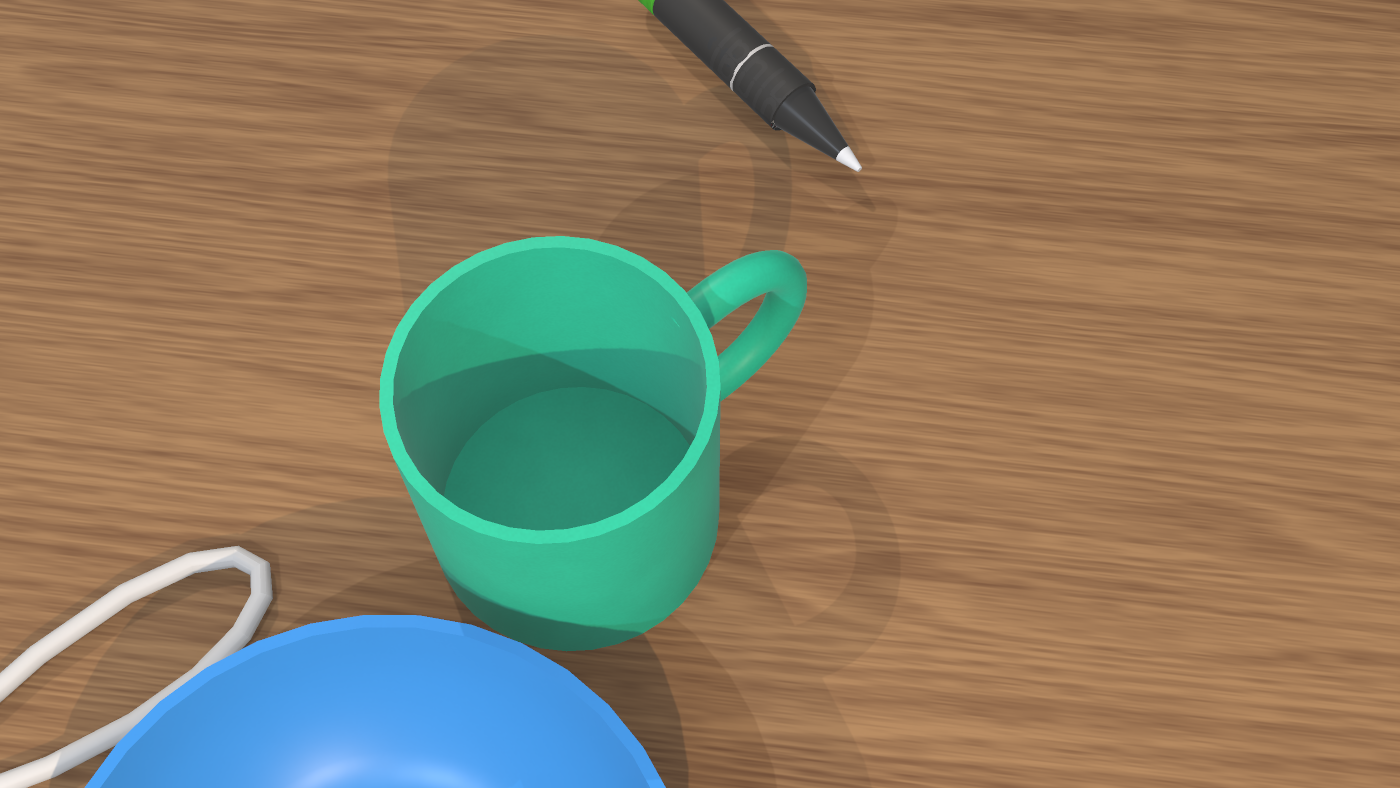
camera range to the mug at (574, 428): 0.445m
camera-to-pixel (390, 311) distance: 0.465m
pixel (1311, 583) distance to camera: 0.430m
